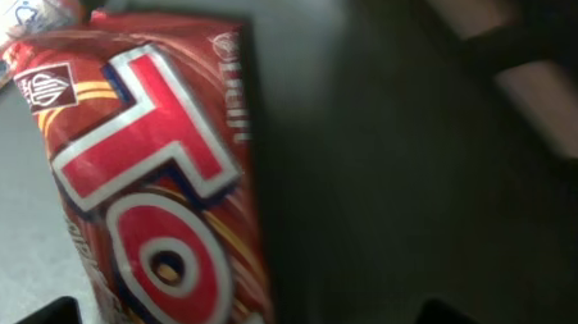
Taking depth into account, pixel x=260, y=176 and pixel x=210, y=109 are 2.7 centimetres apart.
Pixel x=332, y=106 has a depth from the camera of 10.9 centimetres.
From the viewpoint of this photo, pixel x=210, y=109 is 8.7 centimetres away.
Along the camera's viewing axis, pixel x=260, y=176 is 10.8 centimetres out.
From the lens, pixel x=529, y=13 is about 8.4 centimetres away.
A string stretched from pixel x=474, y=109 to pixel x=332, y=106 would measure 3.7 centimetres.
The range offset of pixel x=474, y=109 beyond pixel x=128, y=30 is 2.4 centimetres.
